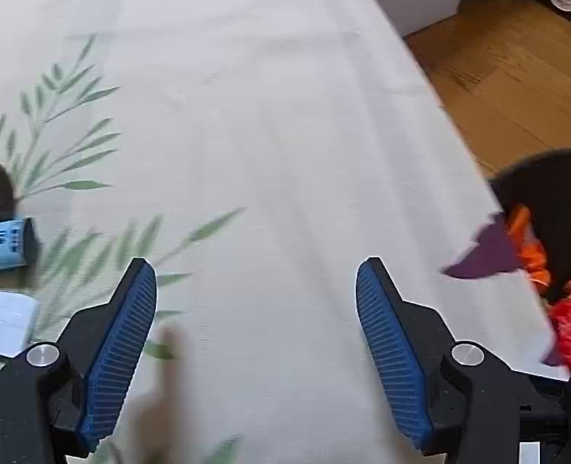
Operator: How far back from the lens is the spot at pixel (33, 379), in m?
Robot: 0.068
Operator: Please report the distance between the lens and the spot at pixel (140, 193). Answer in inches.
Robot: 6.3
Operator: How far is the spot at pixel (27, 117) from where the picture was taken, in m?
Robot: 0.184
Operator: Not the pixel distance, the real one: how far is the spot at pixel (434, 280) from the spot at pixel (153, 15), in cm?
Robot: 20.5
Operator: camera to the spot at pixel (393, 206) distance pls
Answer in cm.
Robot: 15.4
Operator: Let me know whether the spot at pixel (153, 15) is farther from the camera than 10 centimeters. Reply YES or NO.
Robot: YES
